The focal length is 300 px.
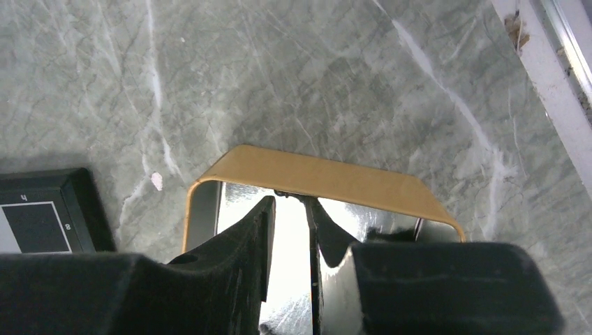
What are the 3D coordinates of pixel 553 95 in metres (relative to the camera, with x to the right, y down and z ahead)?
(0.136, -0.038, 0.162)

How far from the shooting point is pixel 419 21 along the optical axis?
14.2 cm

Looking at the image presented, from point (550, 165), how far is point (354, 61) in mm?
117

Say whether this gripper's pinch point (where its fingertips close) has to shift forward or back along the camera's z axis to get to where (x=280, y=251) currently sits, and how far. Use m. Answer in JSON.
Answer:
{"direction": "forward", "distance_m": 0.036}

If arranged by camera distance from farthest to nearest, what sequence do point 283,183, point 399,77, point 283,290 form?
1. point 283,290
2. point 399,77
3. point 283,183

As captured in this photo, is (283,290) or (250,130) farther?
(283,290)

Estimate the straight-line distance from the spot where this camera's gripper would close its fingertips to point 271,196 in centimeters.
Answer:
2.2

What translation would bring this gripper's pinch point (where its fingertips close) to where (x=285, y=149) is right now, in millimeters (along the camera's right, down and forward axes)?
(-3, -28, 18)

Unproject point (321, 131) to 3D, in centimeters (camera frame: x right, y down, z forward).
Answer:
(1.1, -1.8, 16.2)

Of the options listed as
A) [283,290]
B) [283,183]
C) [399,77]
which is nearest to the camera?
[283,183]

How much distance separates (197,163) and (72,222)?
81mm

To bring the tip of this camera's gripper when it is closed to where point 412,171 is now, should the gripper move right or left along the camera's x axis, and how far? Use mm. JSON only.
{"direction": "right", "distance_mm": 66}

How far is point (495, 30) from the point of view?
5.55 inches

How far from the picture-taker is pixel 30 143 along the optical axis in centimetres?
17.7

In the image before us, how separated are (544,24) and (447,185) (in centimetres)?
9.3

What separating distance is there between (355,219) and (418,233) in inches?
1.45

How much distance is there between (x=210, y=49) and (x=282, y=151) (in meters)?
0.063

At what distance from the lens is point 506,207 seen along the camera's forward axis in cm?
16.7

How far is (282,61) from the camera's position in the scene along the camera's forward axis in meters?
0.153

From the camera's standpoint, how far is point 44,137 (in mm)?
176

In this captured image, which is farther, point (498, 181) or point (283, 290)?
point (283, 290)

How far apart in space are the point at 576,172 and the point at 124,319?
8.18 inches

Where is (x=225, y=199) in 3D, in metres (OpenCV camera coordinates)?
(-0.044, 0.020, 0.177)

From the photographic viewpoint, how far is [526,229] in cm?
17.0

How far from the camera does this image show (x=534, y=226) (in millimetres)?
169

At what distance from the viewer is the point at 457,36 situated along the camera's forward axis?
0.143 m

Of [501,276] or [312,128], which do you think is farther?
[312,128]
